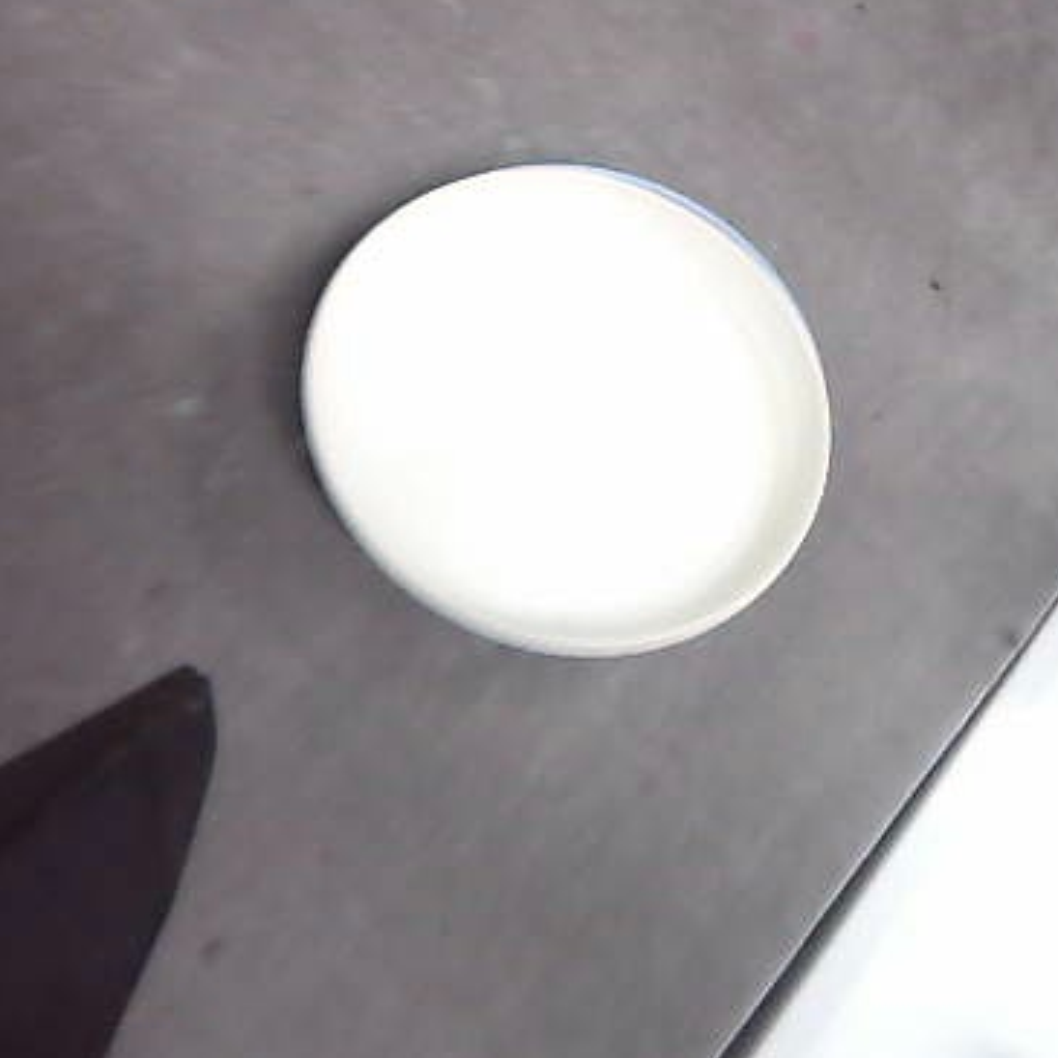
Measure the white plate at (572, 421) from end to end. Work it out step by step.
Actual size ≈ 20.1 cm
Edge pixels: (305, 410), (827, 410)
Size in the image = 827 - 305 = 522 px
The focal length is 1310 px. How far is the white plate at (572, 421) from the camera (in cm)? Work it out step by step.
Depth = focal length · actual size / size in the image = 1310 · 20.1 / 522 = 50.4 cm
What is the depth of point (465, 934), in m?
0.450
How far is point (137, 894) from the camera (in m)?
0.108
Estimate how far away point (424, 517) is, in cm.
48.8
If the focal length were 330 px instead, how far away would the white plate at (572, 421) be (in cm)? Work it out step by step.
Depth = focal length · actual size / size in the image = 330 · 20.1 / 522 = 12.7 cm
